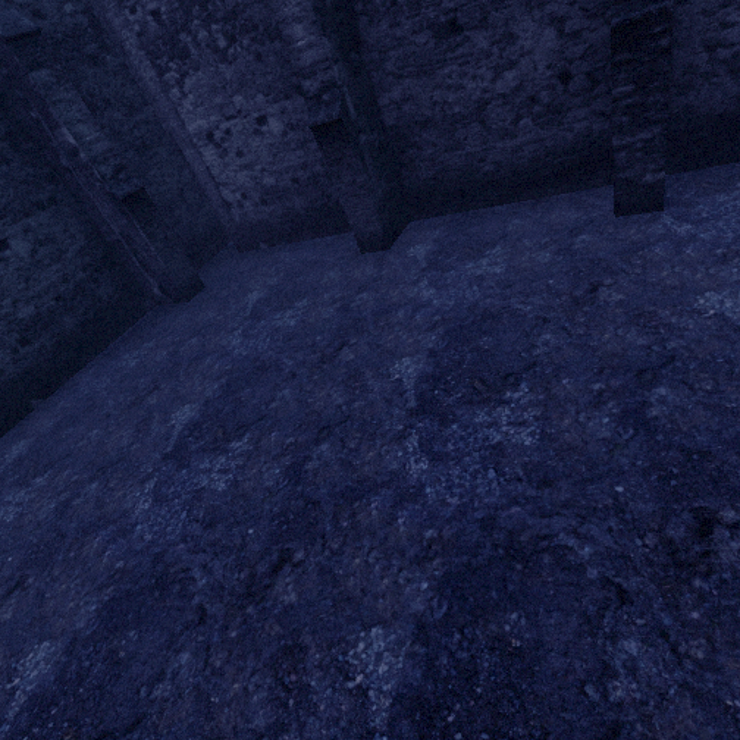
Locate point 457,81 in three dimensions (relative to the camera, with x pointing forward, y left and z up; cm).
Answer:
(767, -137, 444)

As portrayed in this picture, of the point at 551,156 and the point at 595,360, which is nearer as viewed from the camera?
the point at 595,360

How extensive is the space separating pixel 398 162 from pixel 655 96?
424cm

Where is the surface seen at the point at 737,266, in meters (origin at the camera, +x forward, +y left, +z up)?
(5.08, -3.99, 1.10)

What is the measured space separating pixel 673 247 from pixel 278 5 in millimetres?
6282

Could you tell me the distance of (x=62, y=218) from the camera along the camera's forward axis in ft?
30.8

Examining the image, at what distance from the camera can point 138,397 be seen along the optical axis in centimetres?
769

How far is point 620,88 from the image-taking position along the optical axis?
5.88 meters

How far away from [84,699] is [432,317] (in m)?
5.41

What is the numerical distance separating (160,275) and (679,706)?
10.6 metres

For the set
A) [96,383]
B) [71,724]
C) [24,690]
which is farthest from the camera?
[96,383]

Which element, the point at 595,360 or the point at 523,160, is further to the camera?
the point at 523,160

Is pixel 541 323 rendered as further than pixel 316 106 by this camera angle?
No

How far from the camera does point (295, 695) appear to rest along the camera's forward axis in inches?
124

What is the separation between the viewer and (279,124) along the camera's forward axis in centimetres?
933

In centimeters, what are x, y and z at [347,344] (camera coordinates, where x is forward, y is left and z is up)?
(669, 31, 34)

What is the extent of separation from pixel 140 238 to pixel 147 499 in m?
6.16

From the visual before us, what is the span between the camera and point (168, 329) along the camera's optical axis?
31.4ft

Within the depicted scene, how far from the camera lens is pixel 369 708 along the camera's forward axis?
115 inches

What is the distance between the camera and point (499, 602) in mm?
3167

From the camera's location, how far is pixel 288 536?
14.2 feet

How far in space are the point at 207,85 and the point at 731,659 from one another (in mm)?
11074

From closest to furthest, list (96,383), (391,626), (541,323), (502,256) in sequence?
(391,626) → (541,323) → (502,256) → (96,383)
